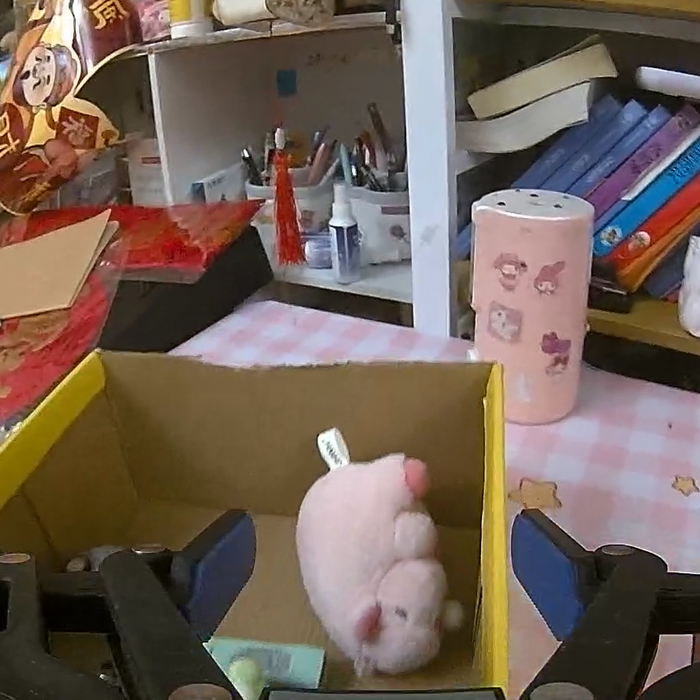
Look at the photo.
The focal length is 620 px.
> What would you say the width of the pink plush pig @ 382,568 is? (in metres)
0.065 m
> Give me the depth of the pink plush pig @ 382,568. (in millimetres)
267 mm
